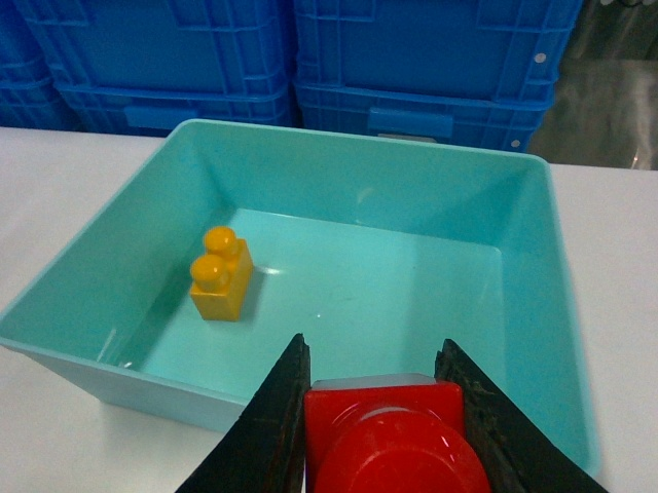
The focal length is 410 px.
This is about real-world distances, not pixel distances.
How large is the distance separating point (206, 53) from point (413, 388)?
49.6 cm

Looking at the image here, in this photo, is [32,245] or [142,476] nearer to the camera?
[142,476]

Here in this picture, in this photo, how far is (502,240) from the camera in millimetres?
370

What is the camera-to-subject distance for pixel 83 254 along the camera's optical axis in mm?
276

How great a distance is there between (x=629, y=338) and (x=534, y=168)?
0.152 metres

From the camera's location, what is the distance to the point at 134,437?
283mm

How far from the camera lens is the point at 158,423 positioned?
28.8 cm

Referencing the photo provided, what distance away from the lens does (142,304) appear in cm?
33.9

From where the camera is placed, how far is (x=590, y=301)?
0.344 m

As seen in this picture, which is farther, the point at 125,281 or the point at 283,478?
the point at 125,281

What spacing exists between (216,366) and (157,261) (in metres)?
0.107

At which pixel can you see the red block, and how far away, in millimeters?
[396,438], 62 millimeters

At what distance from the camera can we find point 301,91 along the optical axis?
1.712 ft

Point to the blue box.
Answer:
[540, 276]

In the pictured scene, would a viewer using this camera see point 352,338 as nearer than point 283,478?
No

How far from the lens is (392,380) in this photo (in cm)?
8.6

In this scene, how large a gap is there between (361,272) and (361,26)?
0.280m

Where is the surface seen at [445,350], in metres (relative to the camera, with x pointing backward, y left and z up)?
(-0.092, -0.024, -0.021)

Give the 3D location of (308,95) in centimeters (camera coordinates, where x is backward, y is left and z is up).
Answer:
(-52.2, 3.7, 20.4)
